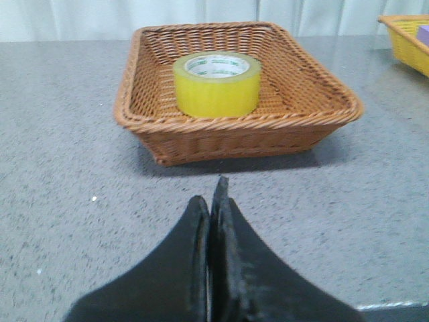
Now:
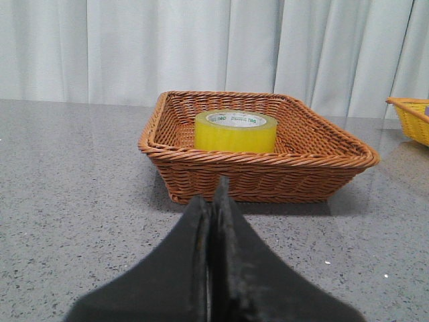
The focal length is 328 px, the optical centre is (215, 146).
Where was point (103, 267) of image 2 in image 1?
[95, 246]
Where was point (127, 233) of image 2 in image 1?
[115, 205]
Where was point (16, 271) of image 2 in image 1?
[11, 257]
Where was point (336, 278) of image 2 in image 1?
[317, 237]
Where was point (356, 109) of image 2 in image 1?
[346, 26]
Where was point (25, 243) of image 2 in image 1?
[15, 226]
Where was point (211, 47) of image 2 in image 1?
out of view
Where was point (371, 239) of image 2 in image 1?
[352, 190]
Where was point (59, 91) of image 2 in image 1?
[24, 30]
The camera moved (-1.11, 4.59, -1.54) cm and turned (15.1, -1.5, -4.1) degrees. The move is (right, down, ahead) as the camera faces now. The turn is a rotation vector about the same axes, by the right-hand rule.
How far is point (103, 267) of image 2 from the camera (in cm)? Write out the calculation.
Same point in image 1: (95, 246)
Lens distortion: small
Corrected for the turn = (95, 246) rotated by (-15.1, 1.5, 4.1) degrees = (80, 339)
Parallax in y = 339 - 267 = 72 px
Pixels from centre = 339 - 146 = 193 px
Depth = (focal length * move down - pixels from centre * move ahead) / parallax = (328 * 4.59 - 193 * (-1.54)) / 72 = (1505.52 - (-297.22)) / 72 = 1802.74 / 72 = 25.0 cm
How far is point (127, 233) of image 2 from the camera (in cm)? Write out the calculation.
Same point in image 1: (115, 205)
Lens distortion: small
Corrected for the turn = (115, 205) rotated by (-15.1, 1.5, 4.1) degrees = (109, 292)
Parallax in y = 292 - 233 = 59 px
Pixels from centre = 292 - 146 = 146 px
Depth = (focal length * move down - pixels from centre * move ahead) / parallax = (328 * 4.59 - 146 * (-1.54)) / 59 = (1505.52 - (-224.84)) / 59 = 1730.36 / 59 = 29.3 cm
